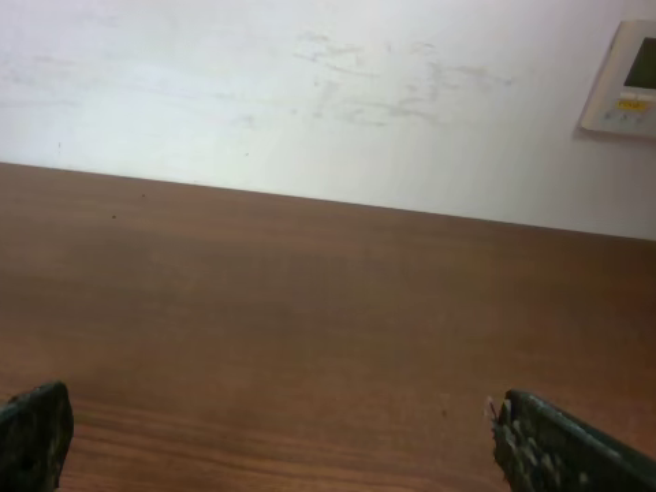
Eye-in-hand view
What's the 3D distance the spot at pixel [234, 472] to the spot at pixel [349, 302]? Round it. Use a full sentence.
The Euclidean distance from the spot at pixel [234, 472] to the spot at pixel [349, 302] measures 8in.
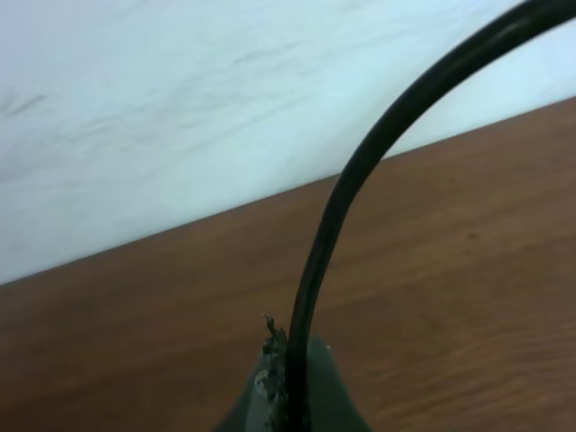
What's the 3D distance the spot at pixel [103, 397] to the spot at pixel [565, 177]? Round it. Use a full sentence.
The Euclidean distance from the spot at pixel [103, 397] to the spot at pixel [565, 177] measures 17in.
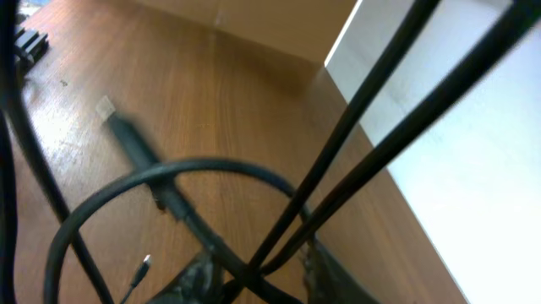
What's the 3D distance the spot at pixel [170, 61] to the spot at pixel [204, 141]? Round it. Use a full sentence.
The Euclidean distance from the spot at pixel [170, 61] to the spot at pixel [204, 141] measures 10in.
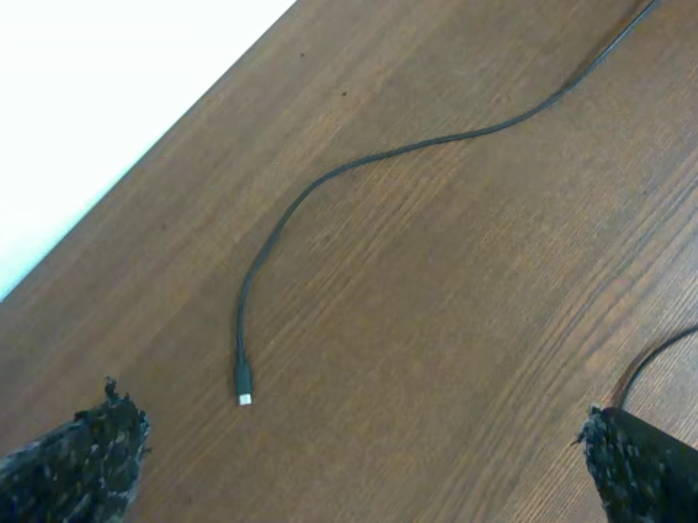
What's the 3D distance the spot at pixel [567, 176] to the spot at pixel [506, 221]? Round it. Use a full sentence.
The Euclidean distance from the spot at pixel [567, 176] to the spot at pixel [506, 221] measures 2in.
